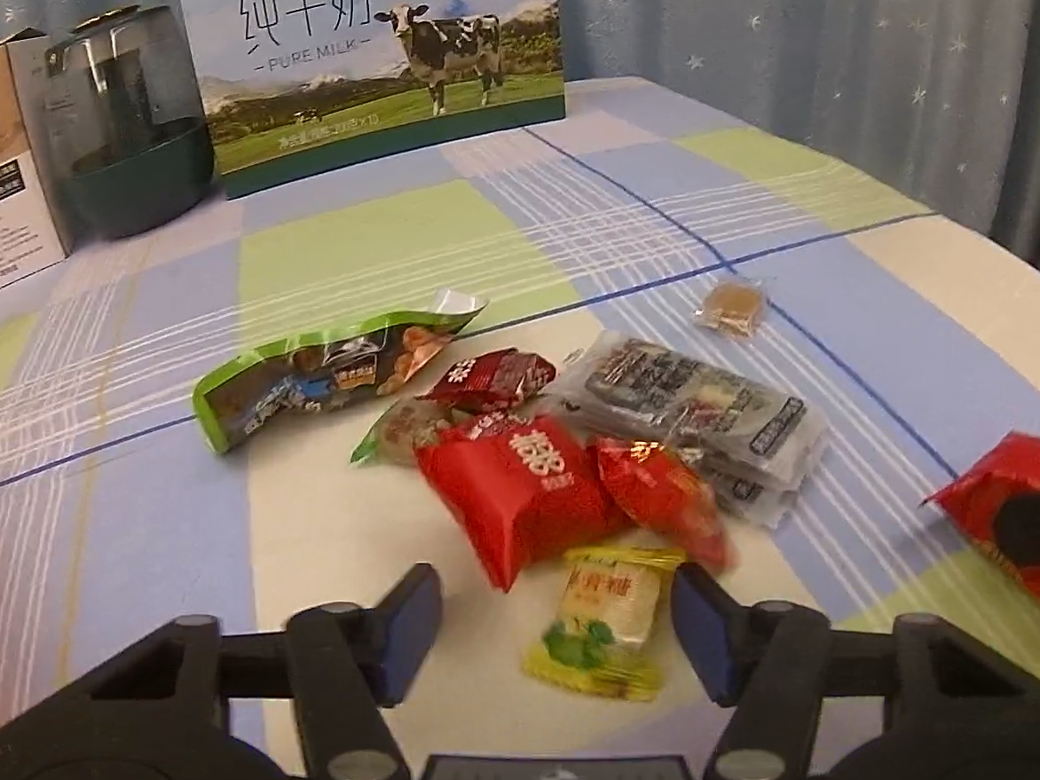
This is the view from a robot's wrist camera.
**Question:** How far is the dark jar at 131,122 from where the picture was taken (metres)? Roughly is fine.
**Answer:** Close to 0.36 metres.

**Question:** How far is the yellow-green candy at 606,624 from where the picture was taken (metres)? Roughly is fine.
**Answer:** Close to 0.15 metres.

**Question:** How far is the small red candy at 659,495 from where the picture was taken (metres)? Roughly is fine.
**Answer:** Close to 0.16 metres.

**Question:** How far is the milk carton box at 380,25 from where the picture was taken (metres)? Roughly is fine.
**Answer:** Close to 0.40 metres.

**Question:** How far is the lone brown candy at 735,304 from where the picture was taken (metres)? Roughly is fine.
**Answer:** Close to 0.26 metres.

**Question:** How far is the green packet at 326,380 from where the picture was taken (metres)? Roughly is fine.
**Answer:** Close to 0.22 metres.

